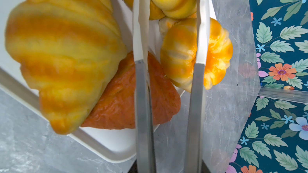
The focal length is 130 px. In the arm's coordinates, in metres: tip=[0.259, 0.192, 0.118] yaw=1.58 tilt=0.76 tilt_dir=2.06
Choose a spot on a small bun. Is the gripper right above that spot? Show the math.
Small bun: at (179, 56)
Where the gripper would land: (126, 130)
Gap right in the picture ≈ 0.049 m
Gap up in the picture ≈ 0.076 m
Picture right, in the arm's axes = (cos(yaw), sin(yaw)) = (cos(1.58), sin(1.58)) = (-0.009, 1.000)
Picture up, in the arm's axes = (-sin(yaw), cos(yaw)) = (-1.000, -0.009)
Move = gap right × picture right + gap up × picture up = 0.049 × (-0.009, 1.000) + 0.076 × (-1.000, -0.009) = (-0.076, 0.048) m
Goal = tip + move = (0.259, 0.192) + (-0.076, 0.048) = (0.183, 0.240) m
Distance to move = √((-0.076)² + 0.048²) = 0.090 m
Lined up (within 0.02 m)? 0.090 ≥ 0.02, so no
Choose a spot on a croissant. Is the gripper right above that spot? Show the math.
Croissant: at (63, 56)
Where the gripper would land: (126, 130)
Gap right in the picture ≈ -0.050 m
Gap up in the picture ≈ 0.071 m
Picture right, in the arm's axes = (cos(yaw), sin(yaw)) = (cos(1.58), sin(1.58)) = (-0.009, 1.000)
Picture up, in the arm's axes = (-sin(yaw), cos(yaw)) = (-1.000, -0.009)
Move = gap right × picture right + gap up × picture up = -0.050 × (-0.009, 1.000) + 0.071 × (-1.000, -0.009) = (-0.071, -0.051) m
Goal = tip + move = (0.259, 0.192) + (-0.071, -0.051) = (0.188, 0.141) m
Distance to move = √((-0.071)² + (-0.051)²) = 0.087 m
Lined up (within 0.02 m)? 0.087 ≥ 0.02, so no
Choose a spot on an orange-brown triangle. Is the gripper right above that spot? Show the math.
Orange-brown triangle: at (121, 107)
Where the gripper would land: (126, 130)
Gap right in the picture ≈ -0.006 m
Gap up in the picture ≈ 0.027 m
Picture right, in the arm's axes = (cos(yaw), sin(yaw)) = (cos(1.58), sin(1.58)) = (-0.009, 1.000)
Picture up, in the arm's axes = (-sin(yaw), cos(yaw)) = (-1.000, -0.009)
Move = gap right × picture right + gap up × picture up = -0.006 × (-0.009, 1.000) + 0.027 × (-1.000, -0.009) = (-0.027, -0.006) m
Goal = tip + move = (0.259, 0.192) + (-0.027, -0.006) = (0.232, 0.186) m
Distance to move = √((-0.027)² + (-0.006)²) = 0.028 m
Lined up (within 0.02 m)? 0.028 ≥ 0.02, so no
